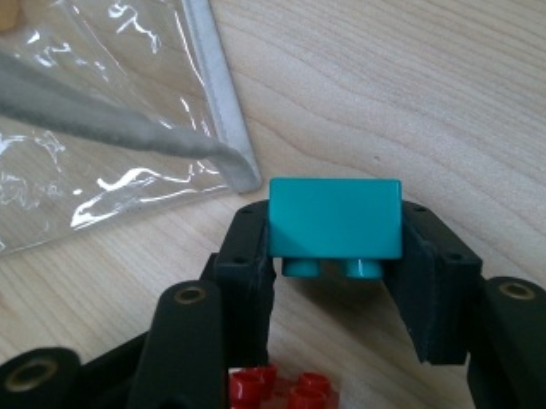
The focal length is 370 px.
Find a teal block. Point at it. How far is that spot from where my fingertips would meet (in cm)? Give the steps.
Where the fingertips would meet: pixel (327, 224), depth ≈ 11.2 cm
Teal block: pixel (335, 217), depth ≈ 8.5 cm
Forward = object depth - fingertip depth = 8.5 - 11.2 = -2.7 cm
Right of the fingertips ≈ 0.0 cm
Down from the fingertips ≈ -0.3 cm
Distance = √(forward² + right² + down²) = √((-2.7)² + 0.0² + (-0.3)²) = 2.7 cm
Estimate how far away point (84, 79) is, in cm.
14.7
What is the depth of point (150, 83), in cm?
14.2
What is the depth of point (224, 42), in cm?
14.2
